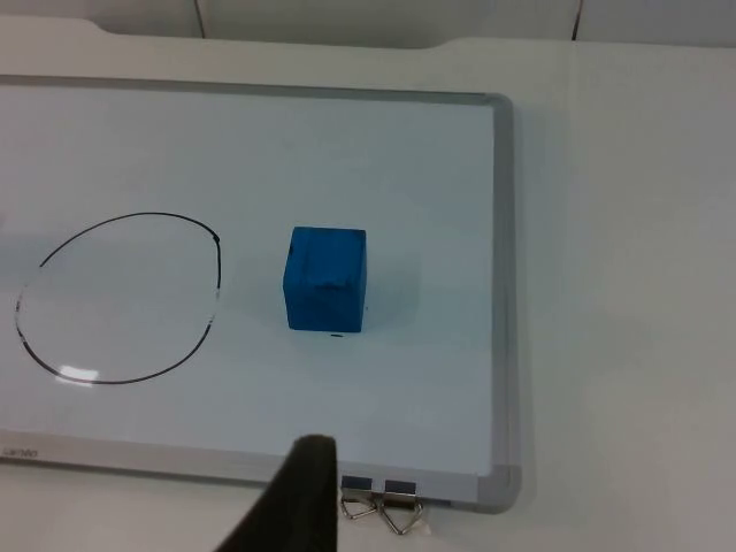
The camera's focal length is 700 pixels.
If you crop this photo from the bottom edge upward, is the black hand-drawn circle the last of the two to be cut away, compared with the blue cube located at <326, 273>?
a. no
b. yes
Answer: a
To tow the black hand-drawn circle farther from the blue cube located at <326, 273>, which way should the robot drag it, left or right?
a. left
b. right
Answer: a
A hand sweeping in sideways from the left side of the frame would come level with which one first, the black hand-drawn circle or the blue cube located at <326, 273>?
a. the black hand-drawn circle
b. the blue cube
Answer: a
